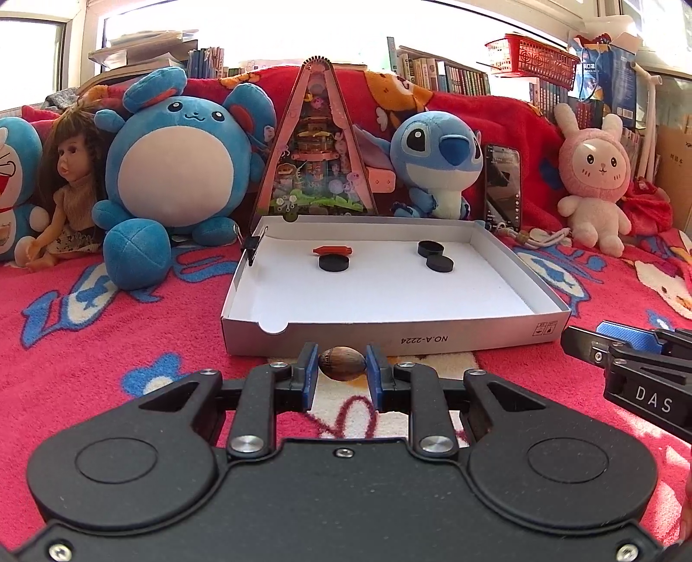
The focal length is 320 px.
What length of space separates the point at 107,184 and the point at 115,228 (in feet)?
0.327

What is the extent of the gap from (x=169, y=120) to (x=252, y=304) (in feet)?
0.817

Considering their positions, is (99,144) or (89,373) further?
(99,144)

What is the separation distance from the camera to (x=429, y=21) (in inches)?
21.53

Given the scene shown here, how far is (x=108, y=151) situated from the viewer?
1.064ft

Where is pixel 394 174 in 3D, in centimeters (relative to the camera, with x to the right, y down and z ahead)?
(7.4, -14.3, 45.1)

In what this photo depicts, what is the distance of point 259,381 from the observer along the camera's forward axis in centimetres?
9.0

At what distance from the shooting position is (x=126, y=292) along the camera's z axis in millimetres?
282

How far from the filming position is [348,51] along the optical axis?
55.9 cm

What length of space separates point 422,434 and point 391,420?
0.139m

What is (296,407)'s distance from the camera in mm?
99

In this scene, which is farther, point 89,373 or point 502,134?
point 502,134

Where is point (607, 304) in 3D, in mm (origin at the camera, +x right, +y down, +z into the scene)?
(346, 43, 316)

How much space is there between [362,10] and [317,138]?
0.438m

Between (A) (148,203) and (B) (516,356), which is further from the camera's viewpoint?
(A) (148,203)

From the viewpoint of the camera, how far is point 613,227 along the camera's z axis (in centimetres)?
46.3

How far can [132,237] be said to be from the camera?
0.271 metres
